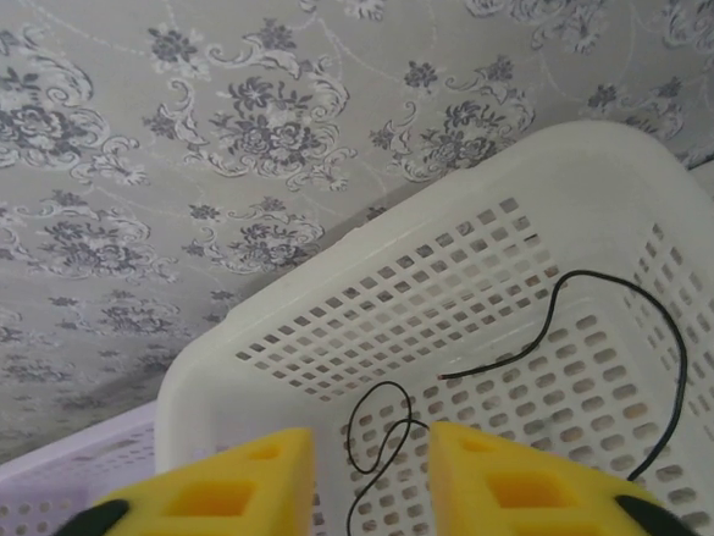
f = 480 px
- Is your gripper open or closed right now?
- Open
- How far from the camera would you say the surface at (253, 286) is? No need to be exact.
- 29 centimetres
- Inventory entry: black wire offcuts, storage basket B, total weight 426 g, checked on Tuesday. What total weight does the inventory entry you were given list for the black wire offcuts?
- The entry lists a total weight of 426 g.
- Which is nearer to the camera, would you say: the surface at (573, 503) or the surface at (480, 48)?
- the surface at (573, 503)
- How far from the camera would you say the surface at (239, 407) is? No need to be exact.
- 27 centimetres
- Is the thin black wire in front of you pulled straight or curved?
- The black wire is curved.
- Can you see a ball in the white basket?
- No, there is no ball in the white basket.
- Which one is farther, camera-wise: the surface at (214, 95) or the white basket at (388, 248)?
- the white basket at (388, 248)
